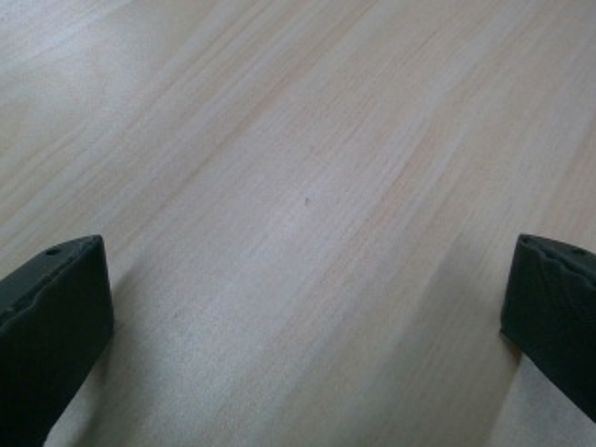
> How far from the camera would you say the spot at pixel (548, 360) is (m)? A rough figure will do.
roughly 0.08 m
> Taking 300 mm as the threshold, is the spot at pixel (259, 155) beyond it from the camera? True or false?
false
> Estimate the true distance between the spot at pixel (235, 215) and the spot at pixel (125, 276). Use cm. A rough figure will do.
roughly 3 cm
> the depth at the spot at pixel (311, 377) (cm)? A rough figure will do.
roughly 9 cm
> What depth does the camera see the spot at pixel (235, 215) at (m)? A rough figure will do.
roughly 0.11 m
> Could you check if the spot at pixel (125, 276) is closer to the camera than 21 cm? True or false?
true
